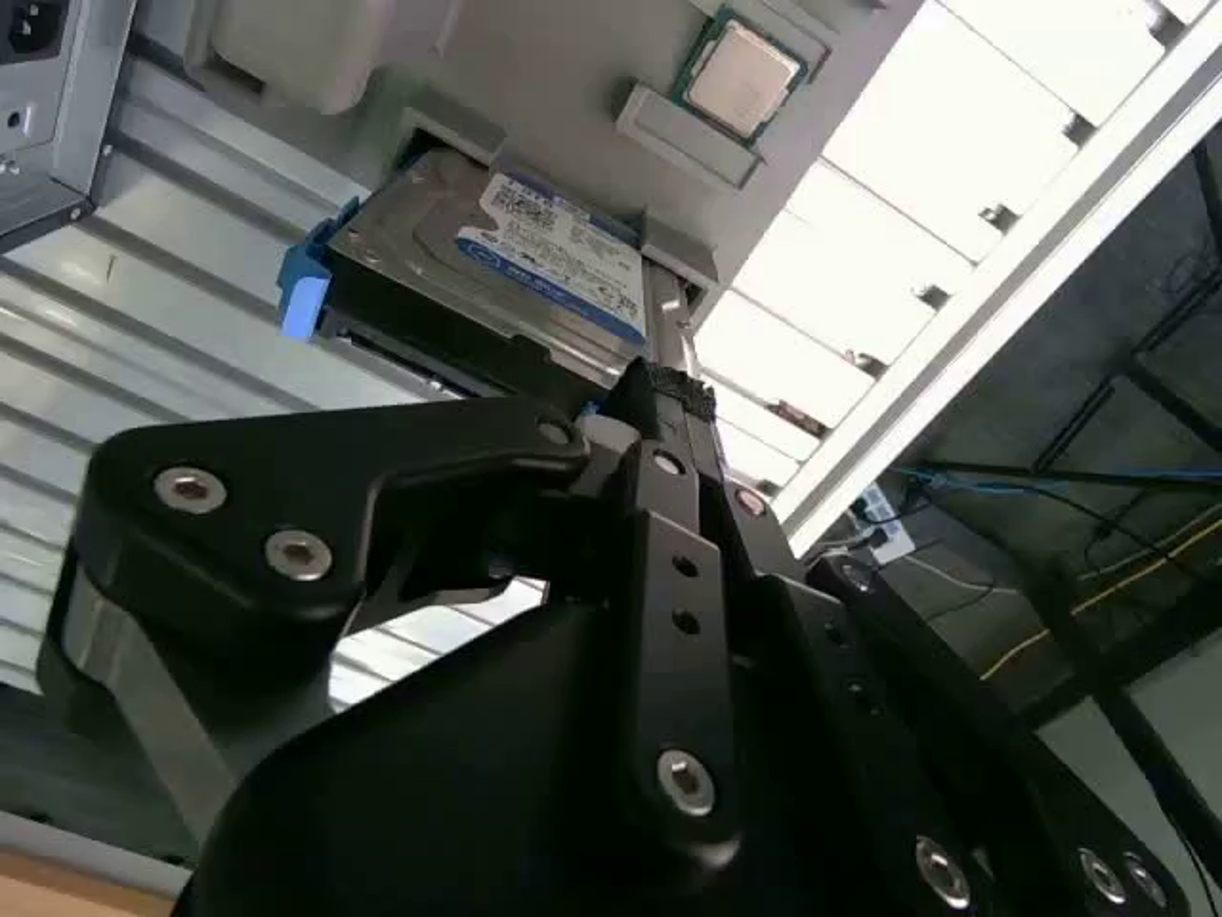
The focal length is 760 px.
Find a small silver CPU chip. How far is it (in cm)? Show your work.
Location: (743, 81)
Edges: (692, 49), (779, 107)
Apparent span = √((779 - 692)² + (107 - 49)²) = 105 px
Real span ≈ 3.8 cm
Distance from the camera = focal length × real span / apparent span = 760 × 3.8 / 105 = 27.5 cm
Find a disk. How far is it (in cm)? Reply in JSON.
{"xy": [506, 251], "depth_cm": 21.3}
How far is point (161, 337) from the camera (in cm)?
35.0
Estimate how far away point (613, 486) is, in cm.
11.6
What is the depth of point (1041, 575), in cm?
142.9
